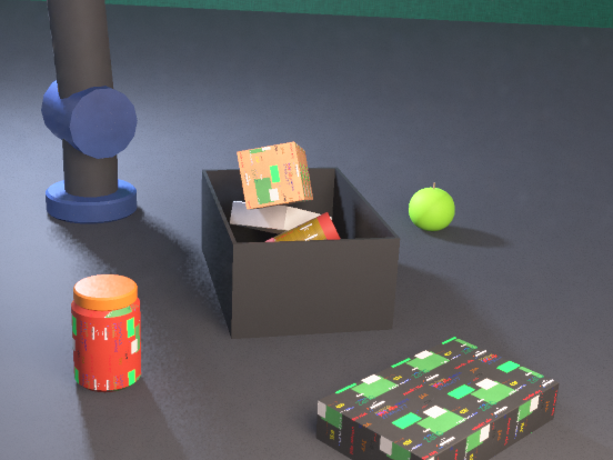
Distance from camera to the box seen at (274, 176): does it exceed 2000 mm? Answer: no
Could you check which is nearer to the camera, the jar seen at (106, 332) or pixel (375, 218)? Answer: the jar seen at (106, 332)
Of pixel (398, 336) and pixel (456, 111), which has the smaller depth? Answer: pixel (398, 336)
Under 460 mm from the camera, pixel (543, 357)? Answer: no
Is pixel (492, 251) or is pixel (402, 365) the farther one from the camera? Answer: pixel (492, 251)
